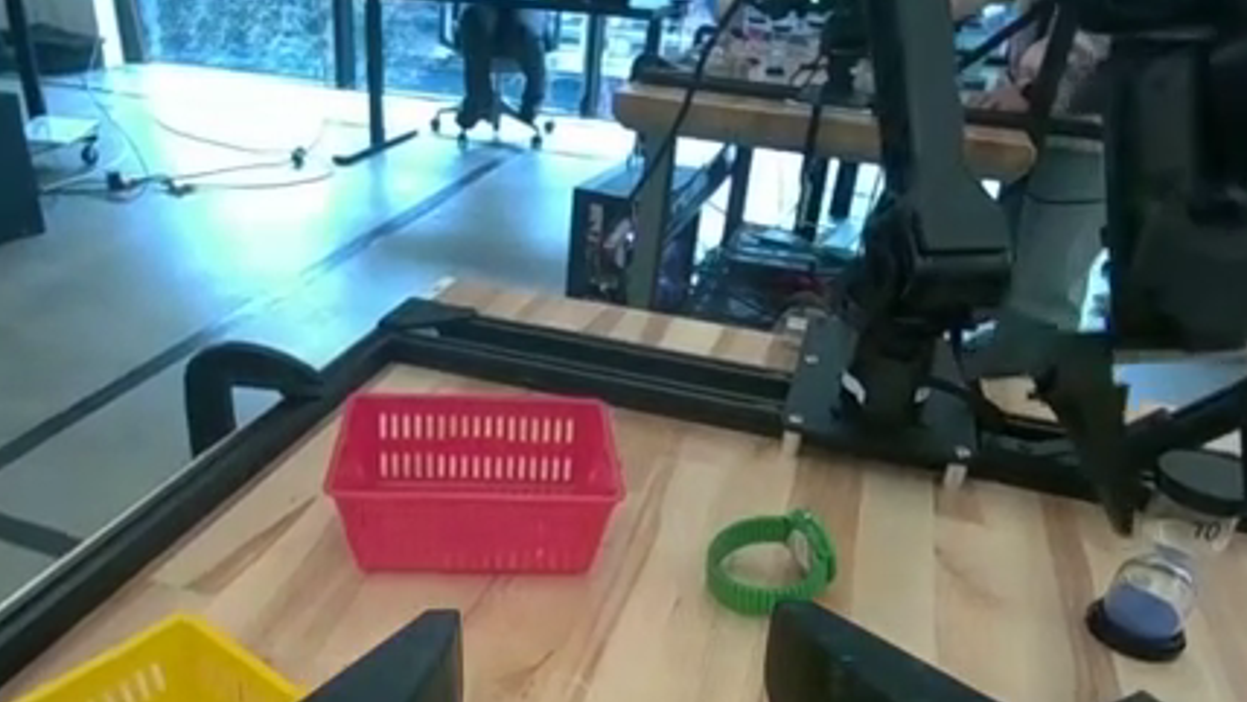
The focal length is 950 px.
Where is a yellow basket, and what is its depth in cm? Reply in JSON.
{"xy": [173, 697], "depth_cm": 38.7}
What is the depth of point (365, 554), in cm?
50.3
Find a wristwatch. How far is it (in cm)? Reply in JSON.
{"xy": [796, 528], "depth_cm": 52.5}
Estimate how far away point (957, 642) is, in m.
0.484
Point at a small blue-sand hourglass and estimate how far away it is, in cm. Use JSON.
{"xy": [1190, 517], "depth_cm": 45.3}
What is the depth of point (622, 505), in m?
0.579
